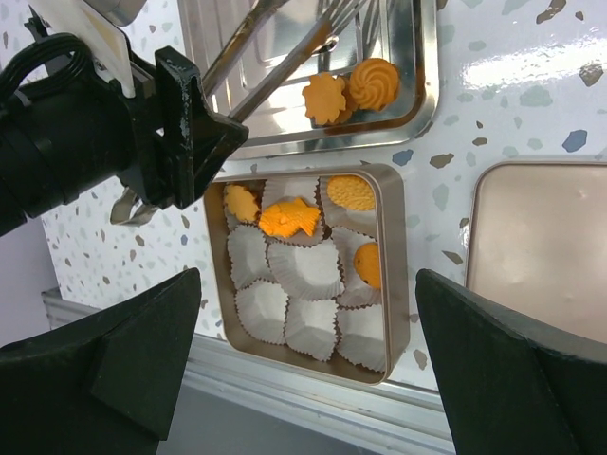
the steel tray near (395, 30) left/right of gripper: right
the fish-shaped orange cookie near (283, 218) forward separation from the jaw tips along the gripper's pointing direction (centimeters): 16.0
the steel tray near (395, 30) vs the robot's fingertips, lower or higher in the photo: higher
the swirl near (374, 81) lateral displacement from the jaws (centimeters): right: 5.2
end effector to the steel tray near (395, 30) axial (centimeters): 23.0
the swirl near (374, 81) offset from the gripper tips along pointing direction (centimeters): 20.3
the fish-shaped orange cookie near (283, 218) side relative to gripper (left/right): left
